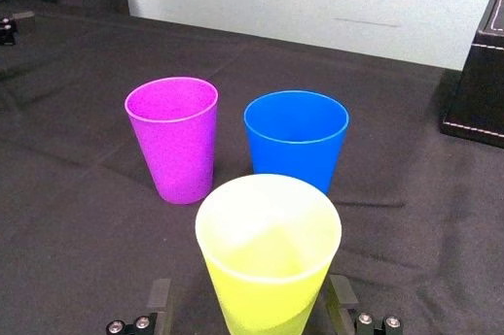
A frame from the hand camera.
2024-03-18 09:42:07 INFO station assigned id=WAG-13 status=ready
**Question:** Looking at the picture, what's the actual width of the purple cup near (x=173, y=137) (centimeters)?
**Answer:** 5.4 centimeters

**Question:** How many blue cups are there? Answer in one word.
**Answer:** One

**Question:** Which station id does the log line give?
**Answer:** The log line gives the station id WAG-13.

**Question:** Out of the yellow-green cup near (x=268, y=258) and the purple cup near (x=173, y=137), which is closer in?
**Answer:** the yellow-green cup

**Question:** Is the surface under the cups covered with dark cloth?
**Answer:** Yes, the surface is covered with dark cloth.

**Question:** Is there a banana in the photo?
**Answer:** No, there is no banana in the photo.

